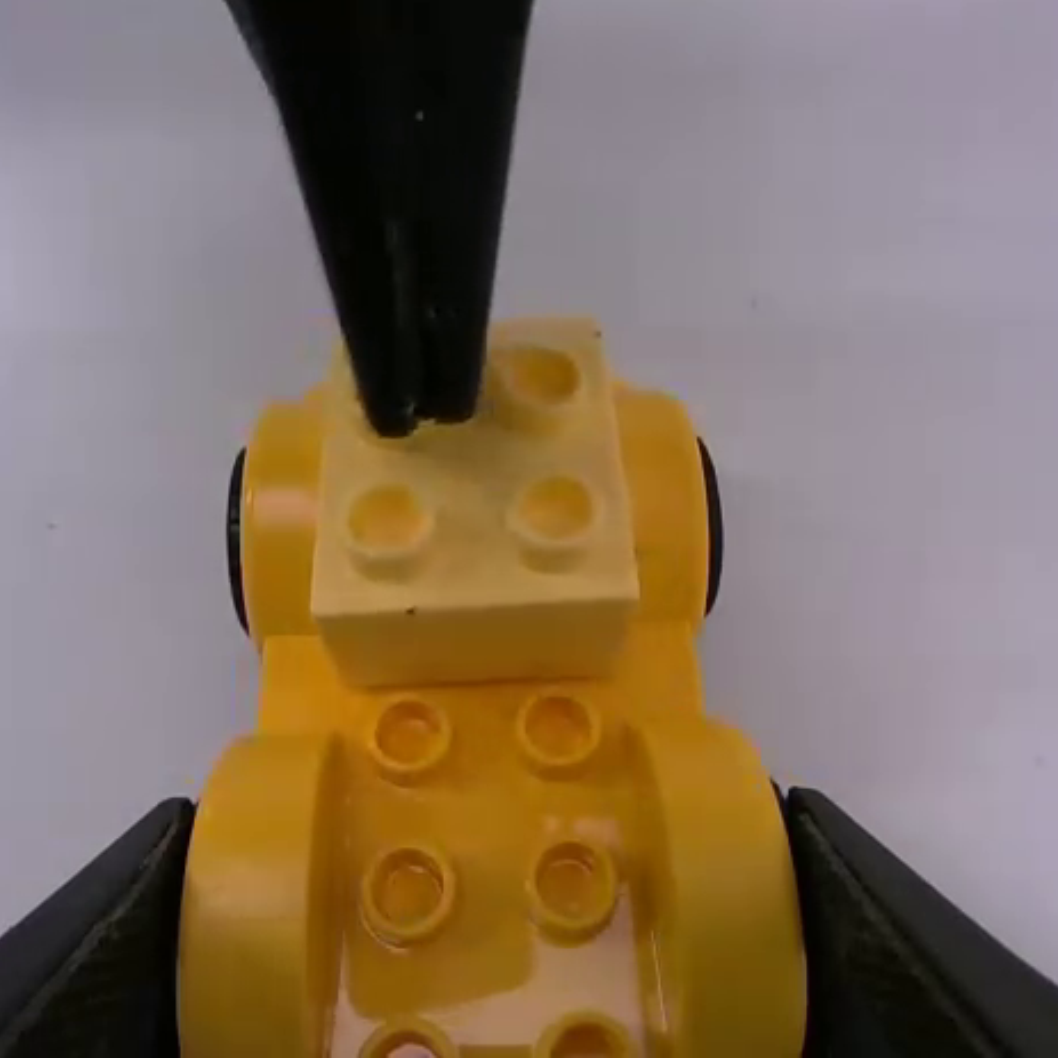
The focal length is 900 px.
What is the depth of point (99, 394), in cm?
15.5
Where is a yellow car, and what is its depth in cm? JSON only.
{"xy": [487, 686], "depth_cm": 9.4}
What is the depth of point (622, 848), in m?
0.09
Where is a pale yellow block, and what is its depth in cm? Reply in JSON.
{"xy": [478, 476], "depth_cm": 8.9}
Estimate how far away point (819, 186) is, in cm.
18.9
